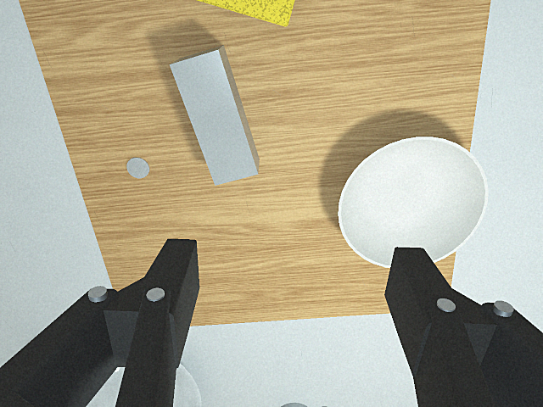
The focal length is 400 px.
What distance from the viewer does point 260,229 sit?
1.525 ft

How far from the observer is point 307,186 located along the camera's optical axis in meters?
0.440

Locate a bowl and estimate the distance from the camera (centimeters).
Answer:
(413, 199), 44.3 centimeters

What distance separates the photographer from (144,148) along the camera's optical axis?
0.422m

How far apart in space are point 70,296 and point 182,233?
0.580 feet

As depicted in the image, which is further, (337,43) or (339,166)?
(339,166)

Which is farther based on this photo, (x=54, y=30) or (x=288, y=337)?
(x=288, y=337)

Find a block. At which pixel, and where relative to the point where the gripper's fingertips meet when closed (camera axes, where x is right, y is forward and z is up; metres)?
(216, 114), offset (-0.057, 0.225, 0.102)

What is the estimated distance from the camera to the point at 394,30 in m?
0.371

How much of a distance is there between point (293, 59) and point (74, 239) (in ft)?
1.052

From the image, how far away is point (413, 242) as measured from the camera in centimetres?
45.1

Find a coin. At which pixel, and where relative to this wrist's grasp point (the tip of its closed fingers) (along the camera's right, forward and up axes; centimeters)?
(137, 167), offset (-14.9, 29.0, 6.1)

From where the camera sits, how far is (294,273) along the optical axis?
49.2 centimetres

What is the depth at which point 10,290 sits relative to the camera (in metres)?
0.506

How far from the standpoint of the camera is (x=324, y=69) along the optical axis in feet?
1.267

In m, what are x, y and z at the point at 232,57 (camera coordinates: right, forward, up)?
(-0.036, 0.381, 0.138)

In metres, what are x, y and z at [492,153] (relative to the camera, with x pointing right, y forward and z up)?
(0.232, 0.424, 0.053)

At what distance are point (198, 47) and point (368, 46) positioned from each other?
0.159 metres

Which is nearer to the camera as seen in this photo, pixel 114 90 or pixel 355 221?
pixel 114 90
